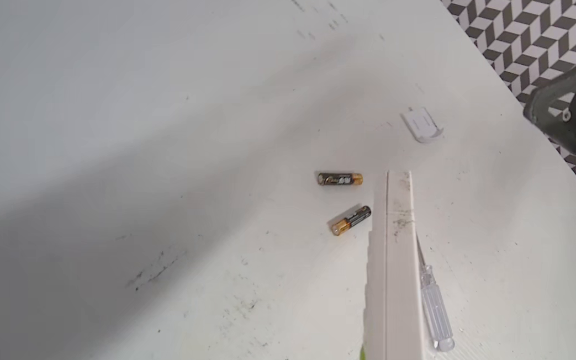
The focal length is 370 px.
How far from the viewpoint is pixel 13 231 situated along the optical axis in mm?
242

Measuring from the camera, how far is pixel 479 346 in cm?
31.3

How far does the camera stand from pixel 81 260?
244mm

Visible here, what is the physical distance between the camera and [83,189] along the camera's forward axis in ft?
0.871

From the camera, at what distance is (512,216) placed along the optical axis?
43.3cm

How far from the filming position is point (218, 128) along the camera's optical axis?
32.6 cm

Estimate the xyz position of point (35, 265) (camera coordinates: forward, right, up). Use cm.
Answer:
(23.6, -13.0, -4.6)

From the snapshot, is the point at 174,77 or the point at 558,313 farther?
the point at 558,313

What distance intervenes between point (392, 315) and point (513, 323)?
36.1cm

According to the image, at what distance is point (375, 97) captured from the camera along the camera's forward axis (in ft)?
1.411

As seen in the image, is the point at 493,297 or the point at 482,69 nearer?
the point at 493,297

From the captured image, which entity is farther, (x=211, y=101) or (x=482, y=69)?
(x=482, y=69)

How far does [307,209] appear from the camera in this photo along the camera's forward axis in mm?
319

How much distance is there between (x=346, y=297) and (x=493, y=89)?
0.462 meters

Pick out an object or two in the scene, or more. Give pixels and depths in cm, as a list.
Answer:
- small white cover (422,125): 43.7 cm

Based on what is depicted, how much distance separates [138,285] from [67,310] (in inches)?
1.34

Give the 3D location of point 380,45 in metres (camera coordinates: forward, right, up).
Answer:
(0.483, 0.122, 0.159)

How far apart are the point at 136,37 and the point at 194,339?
22.4cm
